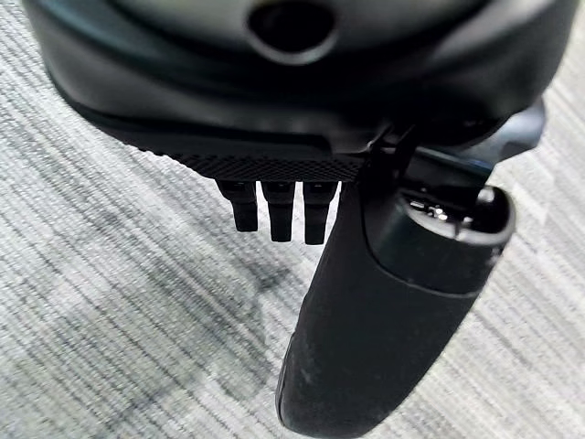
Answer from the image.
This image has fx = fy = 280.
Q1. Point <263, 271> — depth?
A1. 214 mm

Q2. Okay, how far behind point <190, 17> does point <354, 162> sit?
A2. 25 mm

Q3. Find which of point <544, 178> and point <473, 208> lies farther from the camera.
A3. point <544, 178>

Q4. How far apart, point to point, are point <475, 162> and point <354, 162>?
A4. 25 mm

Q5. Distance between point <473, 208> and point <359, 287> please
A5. 28 mm

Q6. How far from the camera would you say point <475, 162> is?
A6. 52 mm

